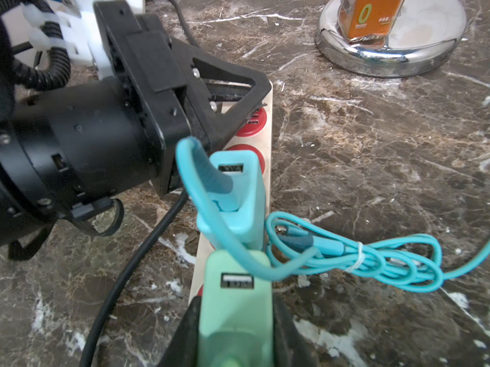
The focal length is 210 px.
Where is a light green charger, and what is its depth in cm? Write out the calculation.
Pixel: (235, 351)
Edge pixels: (200, 312), (272, 312)
Size in pixels = 272 - 200 = 72 px
Real size: about 2.5 cm
Depth = focal length * real size / size in pixels = 210 * 2.5 / 72 = 7.3 cm
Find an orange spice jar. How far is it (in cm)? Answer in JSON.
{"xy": [367, 17], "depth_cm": 19.3}
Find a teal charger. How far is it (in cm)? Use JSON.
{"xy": [241, 204], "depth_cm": 9.1}
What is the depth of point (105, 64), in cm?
10.8
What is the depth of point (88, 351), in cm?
14.2
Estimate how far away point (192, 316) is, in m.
0.079
